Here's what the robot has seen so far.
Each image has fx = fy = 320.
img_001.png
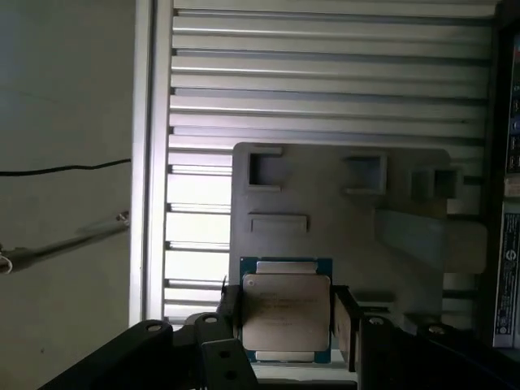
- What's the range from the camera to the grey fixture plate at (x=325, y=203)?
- 321 mm
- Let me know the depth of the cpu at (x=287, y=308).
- 155 mm
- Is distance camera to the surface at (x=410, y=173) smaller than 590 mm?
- Yes
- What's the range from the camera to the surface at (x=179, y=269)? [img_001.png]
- 334 mm
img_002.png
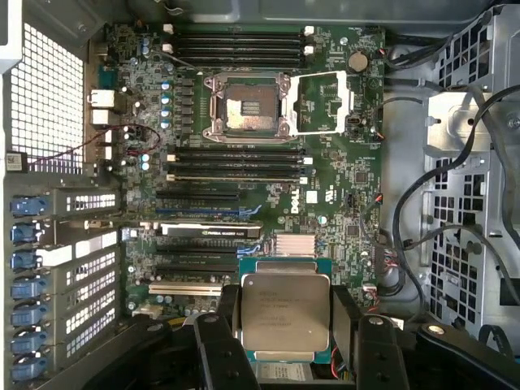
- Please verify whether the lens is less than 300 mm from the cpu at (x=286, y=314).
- Yes
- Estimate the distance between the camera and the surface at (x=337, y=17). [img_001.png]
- 320 mm
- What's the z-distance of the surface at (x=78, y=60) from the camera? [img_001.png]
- 1151 mm
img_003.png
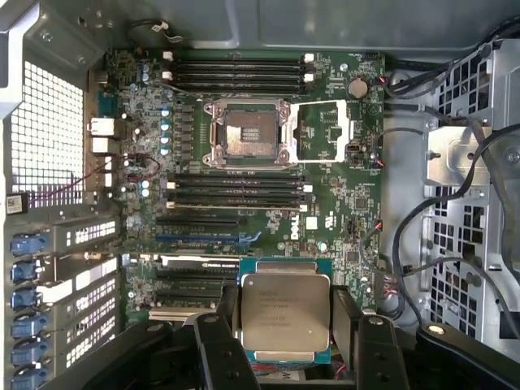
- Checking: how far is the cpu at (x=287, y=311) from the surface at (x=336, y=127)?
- 243 mm
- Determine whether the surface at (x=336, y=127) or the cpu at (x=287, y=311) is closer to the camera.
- The cpu at (x=287, y=311)
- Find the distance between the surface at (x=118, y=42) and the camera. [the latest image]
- 333 mm
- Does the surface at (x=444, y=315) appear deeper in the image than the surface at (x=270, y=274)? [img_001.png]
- Yes
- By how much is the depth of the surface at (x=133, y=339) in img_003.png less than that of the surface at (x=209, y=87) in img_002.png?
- 252 mm
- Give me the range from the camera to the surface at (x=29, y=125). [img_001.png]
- 1163 mm
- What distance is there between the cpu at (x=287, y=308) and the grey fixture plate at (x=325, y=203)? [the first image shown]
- 181 mm
